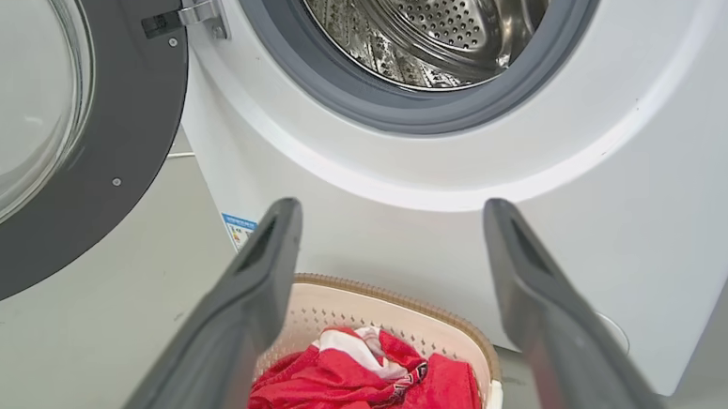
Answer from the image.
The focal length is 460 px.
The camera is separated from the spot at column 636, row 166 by 0.358 meters.
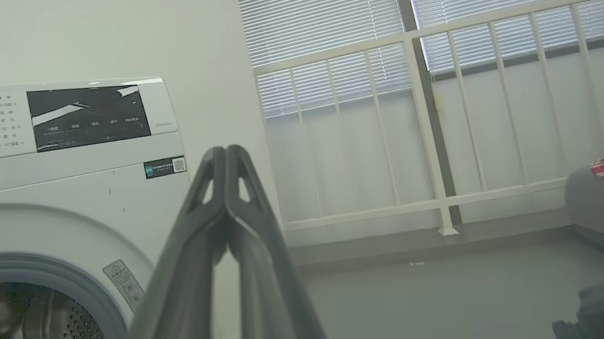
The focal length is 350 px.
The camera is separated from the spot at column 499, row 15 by 1.732 meters.
